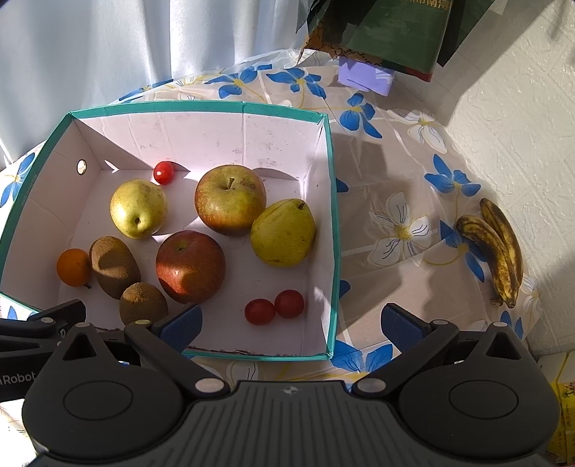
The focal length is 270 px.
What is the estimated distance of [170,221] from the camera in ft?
0.943

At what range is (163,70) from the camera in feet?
1.265

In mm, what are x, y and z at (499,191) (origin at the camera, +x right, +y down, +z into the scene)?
(370, -76, 371)

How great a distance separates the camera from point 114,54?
30.5 cm

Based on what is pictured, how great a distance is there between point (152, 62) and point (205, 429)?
0.505 metres

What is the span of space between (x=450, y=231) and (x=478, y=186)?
0.416ft

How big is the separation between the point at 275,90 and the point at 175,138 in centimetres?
22.0

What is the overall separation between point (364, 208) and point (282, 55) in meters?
0.348

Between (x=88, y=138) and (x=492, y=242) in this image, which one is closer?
(x=88, y=138)

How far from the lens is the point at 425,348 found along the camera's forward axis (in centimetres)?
6.4

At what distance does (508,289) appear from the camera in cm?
26.3

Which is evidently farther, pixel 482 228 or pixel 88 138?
pixel 482 228

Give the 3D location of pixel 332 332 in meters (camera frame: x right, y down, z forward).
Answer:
(0.026, 0.059, 0.155)

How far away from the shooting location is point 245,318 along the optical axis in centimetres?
24.5

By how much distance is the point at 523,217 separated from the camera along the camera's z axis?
1.114ft

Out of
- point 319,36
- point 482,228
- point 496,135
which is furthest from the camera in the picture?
point 496,135

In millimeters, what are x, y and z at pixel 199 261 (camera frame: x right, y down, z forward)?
(-73, 23, 220)

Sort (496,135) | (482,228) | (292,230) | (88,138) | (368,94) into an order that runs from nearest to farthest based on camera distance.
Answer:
(292,230) < (88,138) < (482,228) < (496,135) < (368,94)

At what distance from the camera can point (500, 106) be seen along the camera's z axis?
302 mm

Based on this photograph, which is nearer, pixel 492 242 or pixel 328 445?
pixel 328 445

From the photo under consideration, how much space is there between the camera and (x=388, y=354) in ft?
0.822

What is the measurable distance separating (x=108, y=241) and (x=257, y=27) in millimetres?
414

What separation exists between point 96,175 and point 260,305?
10.98 inches
